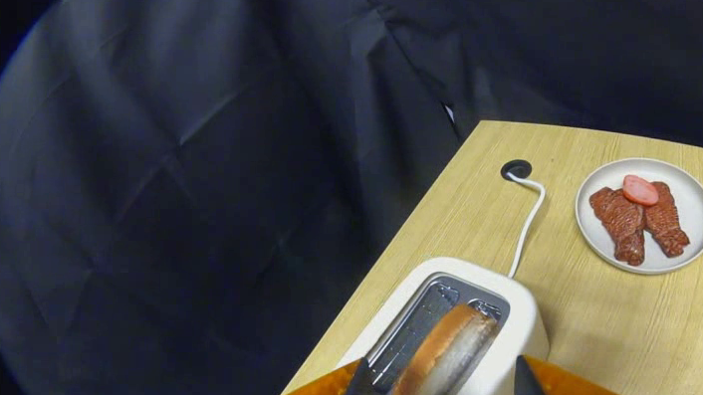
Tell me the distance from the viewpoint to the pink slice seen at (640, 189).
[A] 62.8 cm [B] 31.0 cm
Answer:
[B] 31.0 cm
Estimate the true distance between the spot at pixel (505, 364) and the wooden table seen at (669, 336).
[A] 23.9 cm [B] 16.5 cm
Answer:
[A] 23.9 cm
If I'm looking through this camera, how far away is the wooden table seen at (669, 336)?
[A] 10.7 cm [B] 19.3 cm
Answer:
[B] 19.3 cm
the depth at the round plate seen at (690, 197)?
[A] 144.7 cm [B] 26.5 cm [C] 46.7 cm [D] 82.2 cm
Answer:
[B] 26.5 cm
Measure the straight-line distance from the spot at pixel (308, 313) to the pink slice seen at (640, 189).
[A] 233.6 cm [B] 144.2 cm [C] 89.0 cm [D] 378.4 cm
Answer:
[C] 89.0 cm
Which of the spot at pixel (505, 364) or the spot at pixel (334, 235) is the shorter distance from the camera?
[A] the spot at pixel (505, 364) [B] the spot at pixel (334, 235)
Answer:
[A] the spot at pixel (505, 364)
